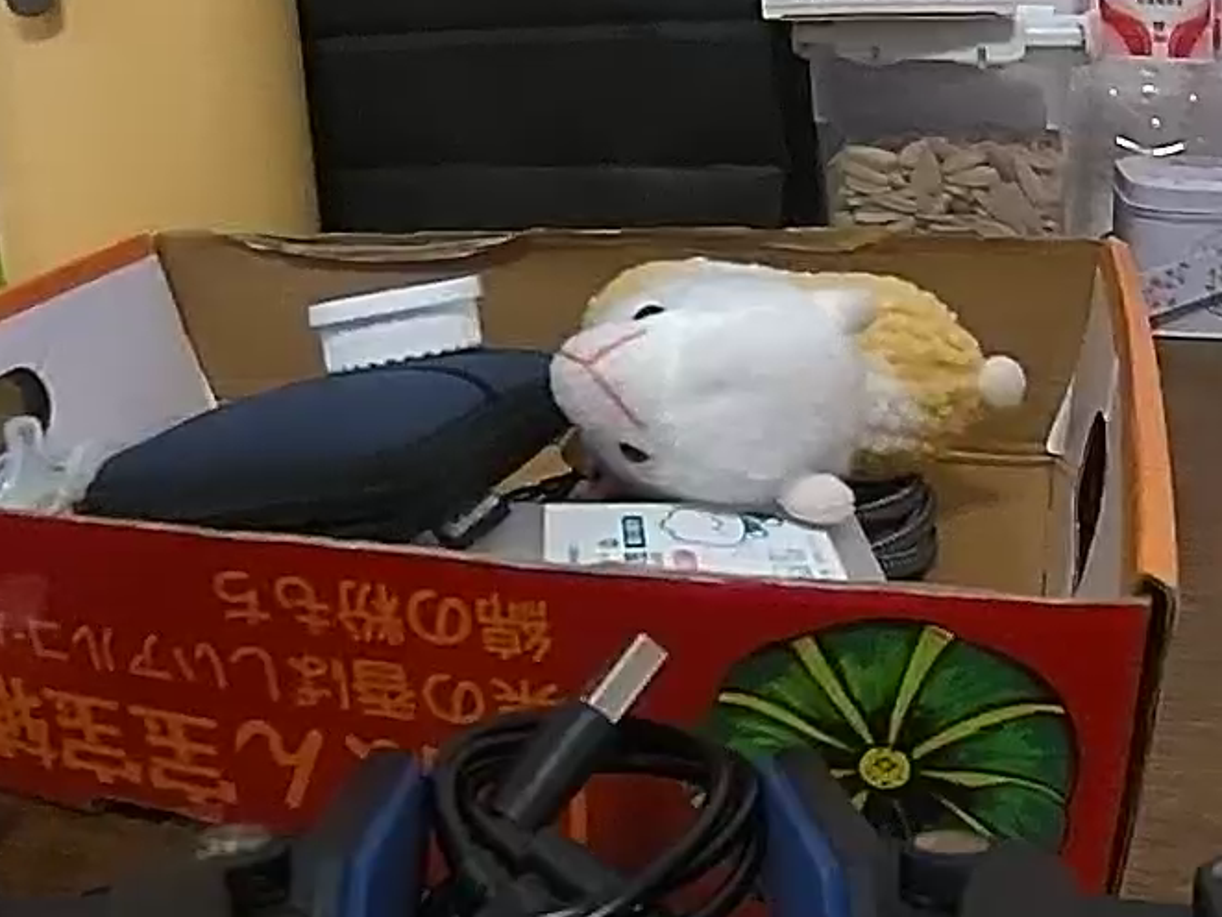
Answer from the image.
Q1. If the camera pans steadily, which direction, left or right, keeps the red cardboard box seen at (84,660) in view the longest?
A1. left

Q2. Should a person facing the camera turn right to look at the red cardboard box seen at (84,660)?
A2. yes

